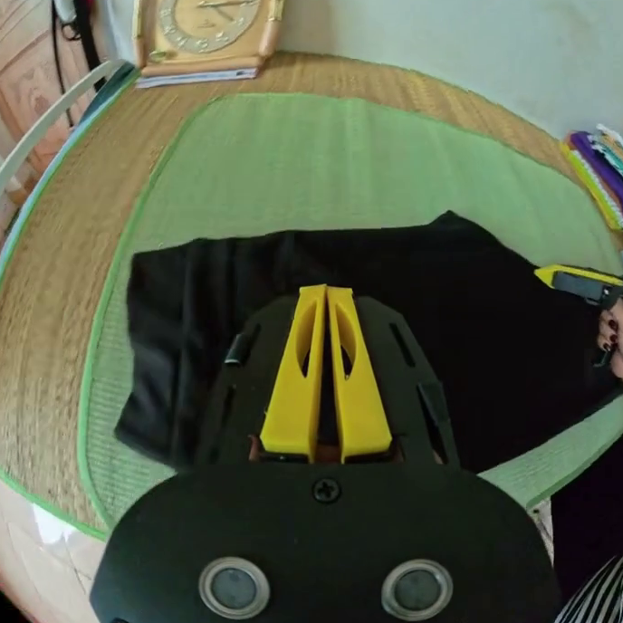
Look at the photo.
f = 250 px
**Question:** How far does the spot at 399,93 lie from the point of view of this shot in centimetres?
**Answer:** About 49.2 centimeters.

**Question:** Is it the case that the spot at 150,224 is closer to the camera than the spot at 325,97? (Y/N)
**Answer:** Y.

**Question:** Looking at this photo, what's the depth of the spot at 291,155 in centimetres?
**Answer:** About 38.0 centimeters.

**Question:** Give the depth of the spot at 217,107 relative to the camera. Report lengths in centimetres.
**Answer:** About 41.8 centimeters.

